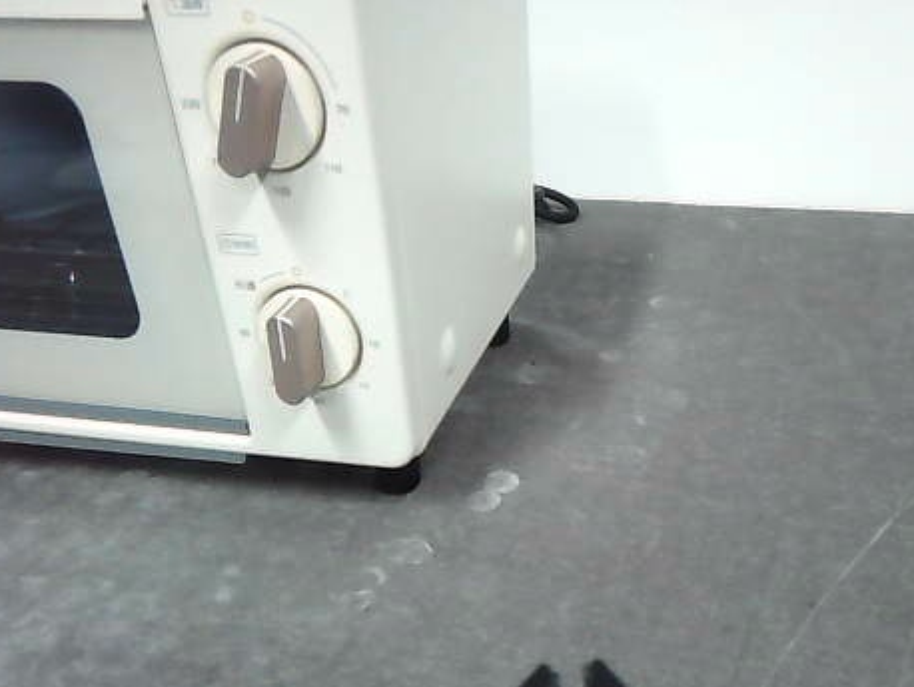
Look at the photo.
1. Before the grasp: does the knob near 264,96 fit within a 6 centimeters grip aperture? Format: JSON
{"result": true}
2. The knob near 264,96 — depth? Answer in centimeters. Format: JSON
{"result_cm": 25.3}
